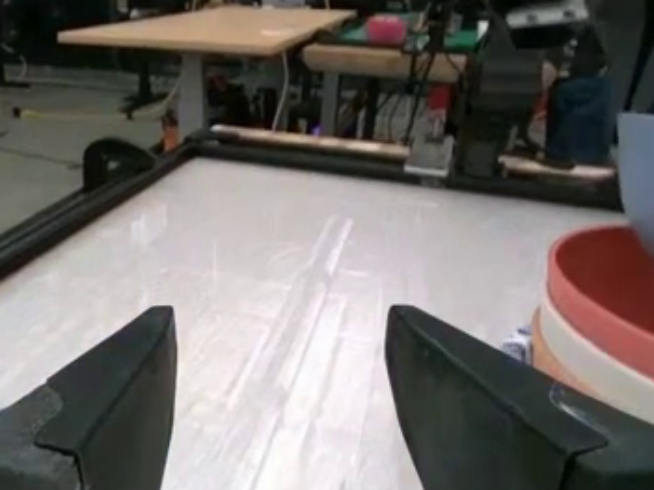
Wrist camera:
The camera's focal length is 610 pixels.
[request] How far do you reckon the surface at (343, 49) is from the surface at (45, 77)? Measure in m. No need to be exact. Number only.
[reply] 2.6
[request] I wonder if the surface at (272, 237) is further away from the camera than the surface at (217, 71).
[reply] no
[request] Estimate the distance from the camera to the surface at (343, 49). Measure in m. No need to be exact. Number only.
[reply] 2.0
[request] how far away is the surface at (349, 99) from the camera in this shot
Measure in m. No need to be exact. Number only.
[reply] 2.2
[request] Does the surface at (410, 265) or the surface at (327, 0) sit farther from the camera?
[reply] surface at (327, 0)
[request] What's the straight distance from the surface at (349, 99) over to the surface at (327, 0)? Measure in m. No need to be exact. Number only.
[reply] 1.3
